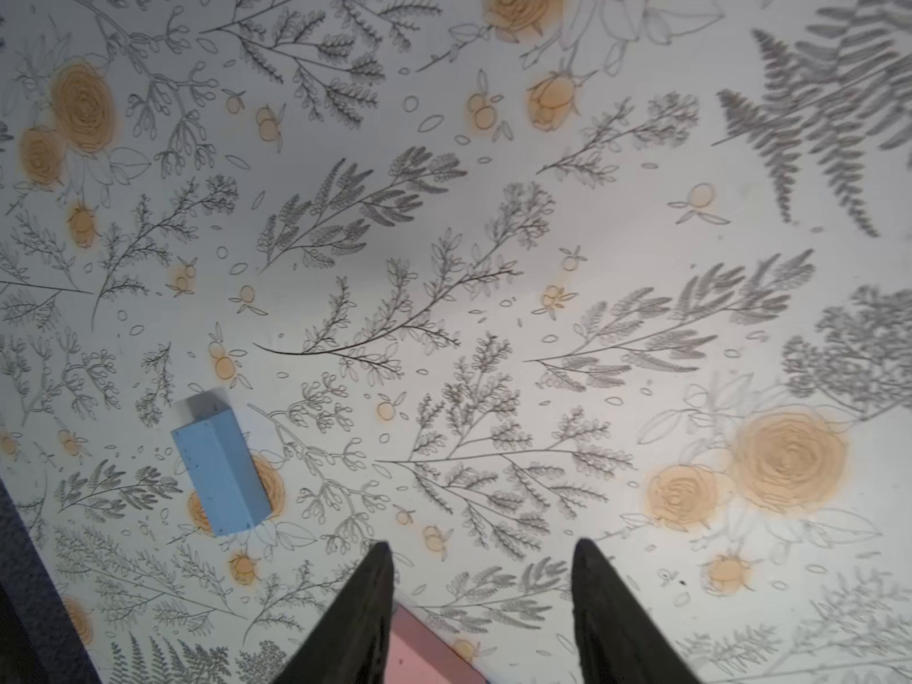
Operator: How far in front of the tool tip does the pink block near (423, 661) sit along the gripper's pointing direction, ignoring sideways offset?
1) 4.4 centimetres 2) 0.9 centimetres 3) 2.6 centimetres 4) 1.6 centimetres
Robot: 1
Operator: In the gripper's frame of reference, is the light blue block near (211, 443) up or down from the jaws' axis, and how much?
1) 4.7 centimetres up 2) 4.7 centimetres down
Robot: 2
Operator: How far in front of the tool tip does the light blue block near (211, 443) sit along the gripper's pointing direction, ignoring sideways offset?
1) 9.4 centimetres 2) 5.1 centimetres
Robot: 1
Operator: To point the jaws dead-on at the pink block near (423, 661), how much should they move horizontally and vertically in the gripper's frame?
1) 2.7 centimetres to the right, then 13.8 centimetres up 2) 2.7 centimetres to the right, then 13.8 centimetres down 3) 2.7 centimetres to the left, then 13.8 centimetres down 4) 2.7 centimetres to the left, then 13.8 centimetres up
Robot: 3
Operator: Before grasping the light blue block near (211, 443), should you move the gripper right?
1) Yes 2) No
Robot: 2
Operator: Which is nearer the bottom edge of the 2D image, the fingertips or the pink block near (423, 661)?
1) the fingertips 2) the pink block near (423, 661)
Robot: 2
